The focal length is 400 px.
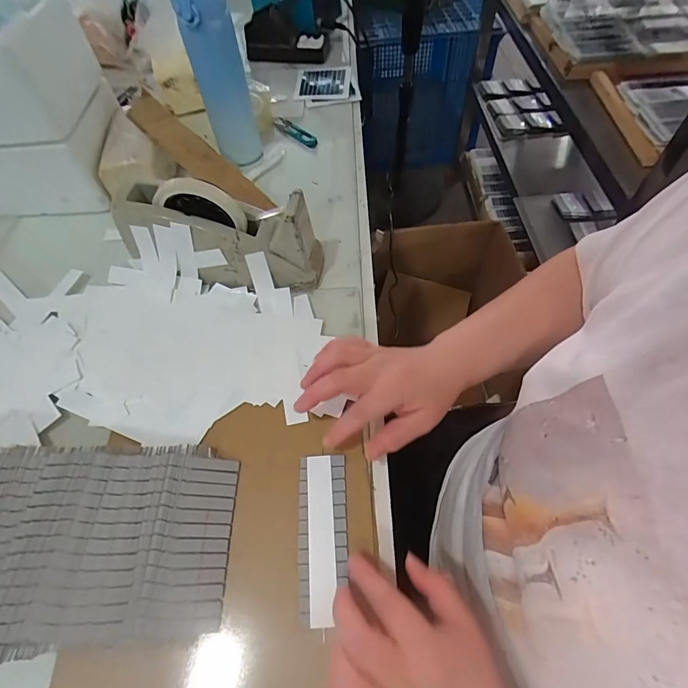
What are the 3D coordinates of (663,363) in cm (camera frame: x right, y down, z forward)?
(17.8, 1.1, 22.4)

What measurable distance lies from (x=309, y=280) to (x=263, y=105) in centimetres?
38.6

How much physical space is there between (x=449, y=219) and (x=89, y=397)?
1.634 m

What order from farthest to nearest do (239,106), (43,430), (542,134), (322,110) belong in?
(542,134) > (322,110) > (239,106) > (43,430)

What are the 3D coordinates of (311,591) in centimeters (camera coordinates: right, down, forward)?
(-2.5, 18.8, 30.6)

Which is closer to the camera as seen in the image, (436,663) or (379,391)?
(436,663)

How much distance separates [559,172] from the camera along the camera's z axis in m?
1.116

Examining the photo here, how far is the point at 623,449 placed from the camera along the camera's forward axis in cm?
23.1

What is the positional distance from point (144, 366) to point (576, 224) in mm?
1030

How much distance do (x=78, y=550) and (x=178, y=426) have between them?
0.393 feet

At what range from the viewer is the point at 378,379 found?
1.112 ft

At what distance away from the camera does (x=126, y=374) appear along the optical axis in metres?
0.414

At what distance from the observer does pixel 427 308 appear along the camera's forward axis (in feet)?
3.447

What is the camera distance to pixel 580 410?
0.259 metres

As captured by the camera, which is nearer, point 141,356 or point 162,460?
point 162,460

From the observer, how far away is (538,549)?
26.2 cm

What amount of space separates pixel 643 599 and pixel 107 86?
782 mm

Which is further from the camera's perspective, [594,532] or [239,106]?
[239,106]

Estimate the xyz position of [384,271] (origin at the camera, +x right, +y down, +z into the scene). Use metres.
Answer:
(0.093, -0.166, 0.919)

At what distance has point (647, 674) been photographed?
0.190 metres

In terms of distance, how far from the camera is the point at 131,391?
404 millimetres

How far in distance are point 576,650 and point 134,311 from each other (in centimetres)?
48.3

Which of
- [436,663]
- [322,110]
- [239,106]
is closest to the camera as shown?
[436,663]
